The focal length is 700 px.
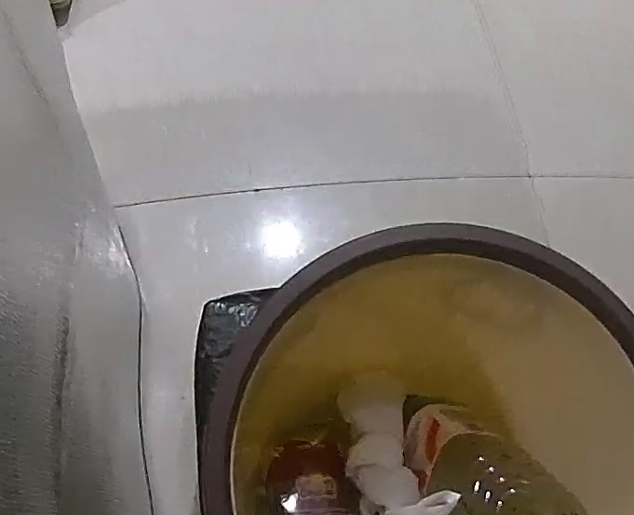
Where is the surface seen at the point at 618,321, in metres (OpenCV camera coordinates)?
(0.158, 0.029, 0.342)

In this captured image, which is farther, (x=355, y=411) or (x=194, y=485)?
(x=194, y=485)

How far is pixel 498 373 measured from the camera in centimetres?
45.4

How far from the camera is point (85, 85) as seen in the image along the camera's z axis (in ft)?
3.21

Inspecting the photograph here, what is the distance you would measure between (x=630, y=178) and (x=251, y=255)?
23.50 inches

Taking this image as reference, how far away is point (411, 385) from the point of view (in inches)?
20.12

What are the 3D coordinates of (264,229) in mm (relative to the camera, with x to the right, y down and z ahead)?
(-68, -37, 911)

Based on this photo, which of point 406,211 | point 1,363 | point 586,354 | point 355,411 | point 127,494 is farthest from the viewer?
point 406,211

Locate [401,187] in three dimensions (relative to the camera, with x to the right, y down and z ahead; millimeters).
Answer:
(115, -98, 958)

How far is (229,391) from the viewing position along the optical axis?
0.31 metres

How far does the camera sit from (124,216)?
90.1 centimetres

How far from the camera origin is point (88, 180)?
1.855ft

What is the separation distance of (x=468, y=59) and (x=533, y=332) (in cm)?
77.2

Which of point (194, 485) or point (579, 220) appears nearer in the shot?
point (194, 485)

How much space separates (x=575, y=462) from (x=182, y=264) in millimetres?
599

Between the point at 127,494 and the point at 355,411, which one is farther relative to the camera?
the point at 127,494

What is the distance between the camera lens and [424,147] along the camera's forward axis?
98.7 centimetres

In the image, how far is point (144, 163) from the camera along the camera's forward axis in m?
0.93

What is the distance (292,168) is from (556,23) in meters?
0.56

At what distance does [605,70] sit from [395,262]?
3.053ft

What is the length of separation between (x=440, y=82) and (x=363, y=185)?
9.11 inches

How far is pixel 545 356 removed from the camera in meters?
0.40

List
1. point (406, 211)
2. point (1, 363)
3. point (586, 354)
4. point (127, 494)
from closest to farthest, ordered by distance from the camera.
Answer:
point (1, 363) < point (586, 354) < point (127, 494) < point (406, 211)
